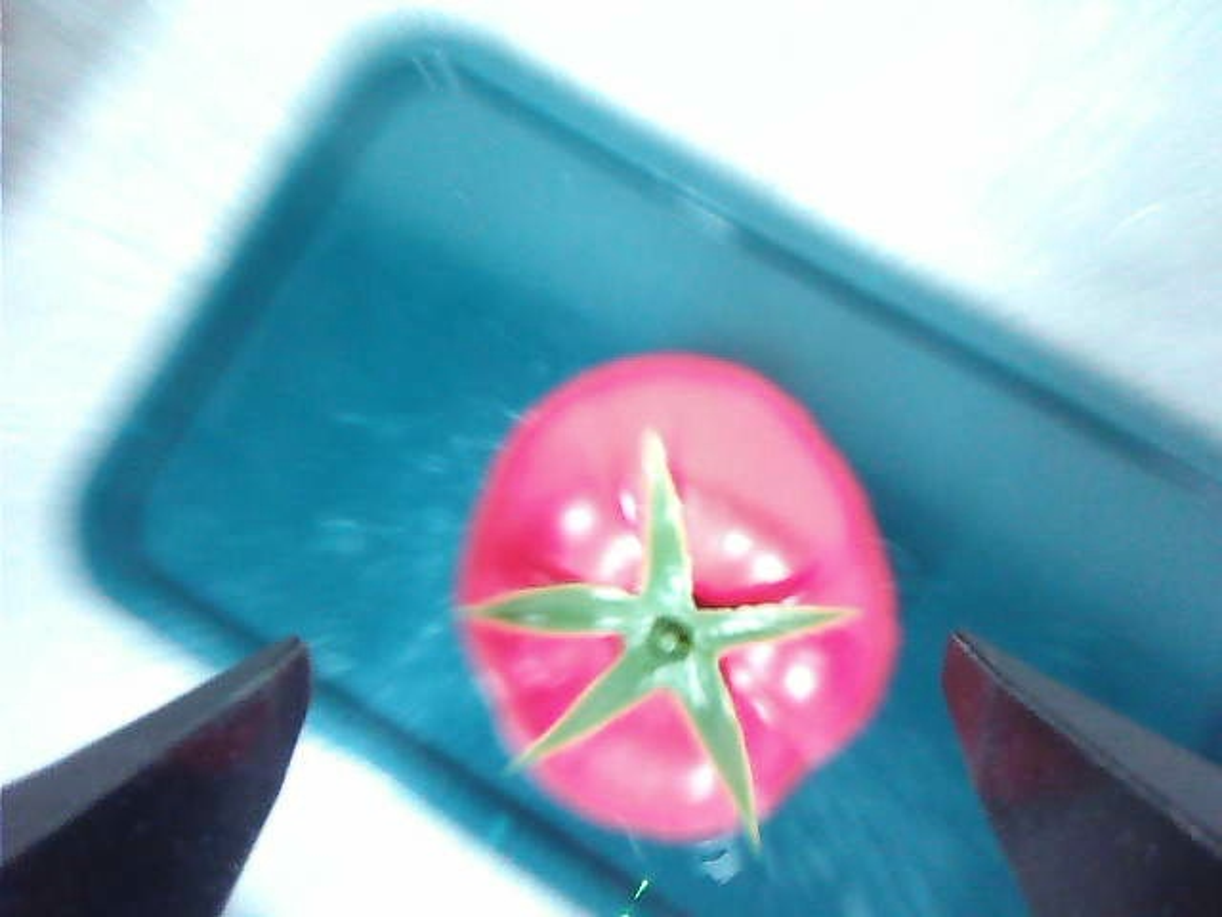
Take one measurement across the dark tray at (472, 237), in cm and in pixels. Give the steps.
True size ≈ 15.5 cm
Edge pixels: (519, 860), (862, 255)
Size in pixels = √((862 - 519)² + (860 - 255)²) = 695 px
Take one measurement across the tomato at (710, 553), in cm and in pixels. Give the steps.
True size ≈ 7.2 cm
Edge pixels: (519, 752), (824, 436)
Size in pixels = √((824 - 519)² + (752 - 436)²) = 439 px
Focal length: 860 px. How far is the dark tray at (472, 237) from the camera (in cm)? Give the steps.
Distance from the camera = focal length · true size / size in pixels = 860 · 15.5 / 695 = 19.2 cm
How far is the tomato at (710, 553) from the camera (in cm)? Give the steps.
Distance from the camera = focal length · true size / size in pixels = 860 · 7.2 / 439 = 14.1 cm
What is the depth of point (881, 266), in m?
0.20
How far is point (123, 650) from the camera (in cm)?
20.1
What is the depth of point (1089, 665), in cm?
18.7
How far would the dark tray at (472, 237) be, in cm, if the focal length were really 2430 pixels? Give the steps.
Distance from the camera = focal length · true size / size in pixels = 2430 · 15.5 / 695 = 54.2 cm
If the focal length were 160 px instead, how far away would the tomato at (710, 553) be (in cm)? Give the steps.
Distance from the camera = focal length · true size / size in pixels = 160 · 7.2 / 439 = 2.6 cm
